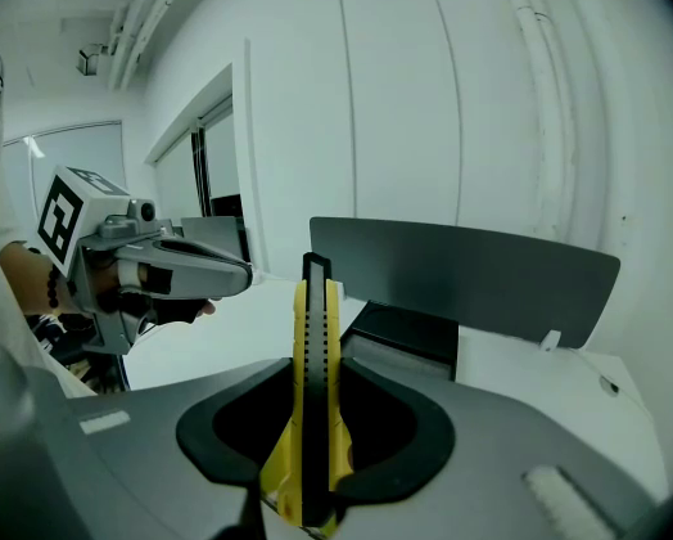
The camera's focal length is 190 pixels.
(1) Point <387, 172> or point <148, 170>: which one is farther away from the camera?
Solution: Point <148, 170>.
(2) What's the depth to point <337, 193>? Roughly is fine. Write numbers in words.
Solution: Sixty-two centimetres.
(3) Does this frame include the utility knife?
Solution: Yep.
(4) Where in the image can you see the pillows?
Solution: No pillows in this image.
